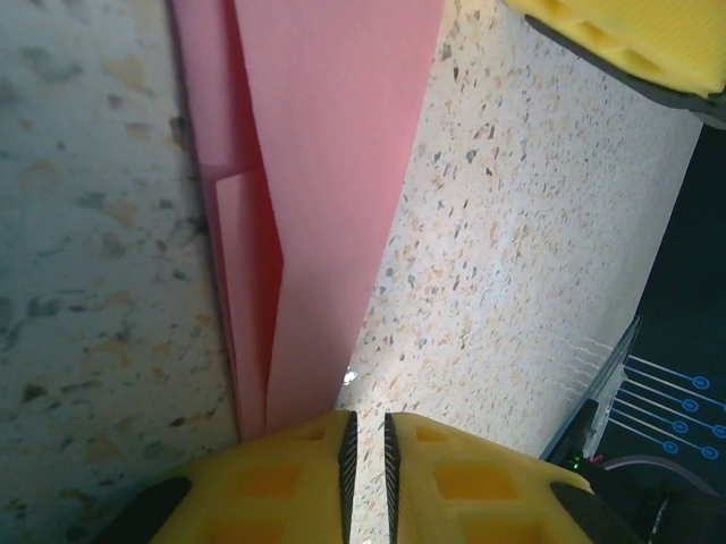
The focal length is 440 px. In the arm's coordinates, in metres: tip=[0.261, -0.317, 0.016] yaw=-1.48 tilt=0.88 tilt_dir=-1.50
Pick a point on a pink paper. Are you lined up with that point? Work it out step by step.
Pink paper: at (336, 76)
Where the gripper would land if it went straight down: (343, 416)
Error right in the image ≈ -0.002 m
Error up in the image ≈ 0.069 m
Image right, in the arm's axes = (cos(yaw), sin(yaw)) = (cos(-1.48), sin(-1.48)) = (0.091, -0.996)
Image up, in the arm's axes = (-sin(yaw), cos(yaw)) = (0.996, 0.091)
Move = error right · image right + error up · image up = -0.002 · (0.091, -0.996) + 0.069 · (0.996, 0.091) = (0.069, 0.008) m
Target = tip + move = (0.261, -0.317) + (0.069, 0.008) = (0.330, -0.309) m
Length of the move = √(0.069² + 0.008²) = 0.069 m
Lined up (within 0.02 m)? 0.069 ≥ 0.02, so no
